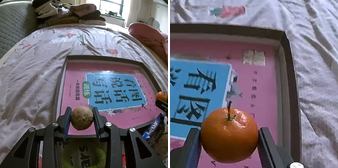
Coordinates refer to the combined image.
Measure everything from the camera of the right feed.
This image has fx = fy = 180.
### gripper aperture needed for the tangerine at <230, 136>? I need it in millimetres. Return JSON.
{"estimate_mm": 38}

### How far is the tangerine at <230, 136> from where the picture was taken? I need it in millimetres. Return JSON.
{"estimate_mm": 105}

